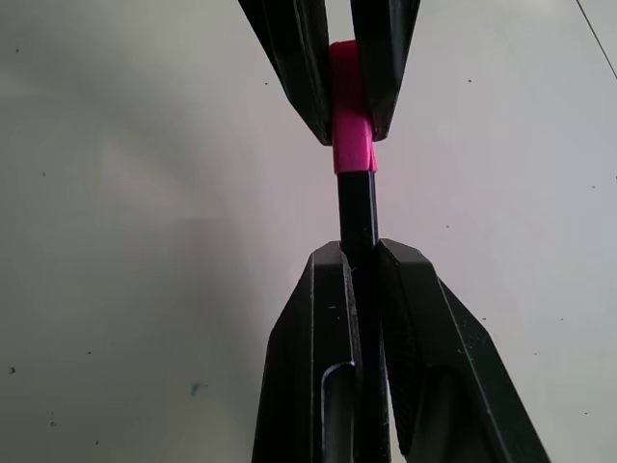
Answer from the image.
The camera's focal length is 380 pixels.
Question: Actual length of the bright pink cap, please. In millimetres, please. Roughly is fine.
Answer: 31 millimeters

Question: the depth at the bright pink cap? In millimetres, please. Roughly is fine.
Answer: 92 millimeters

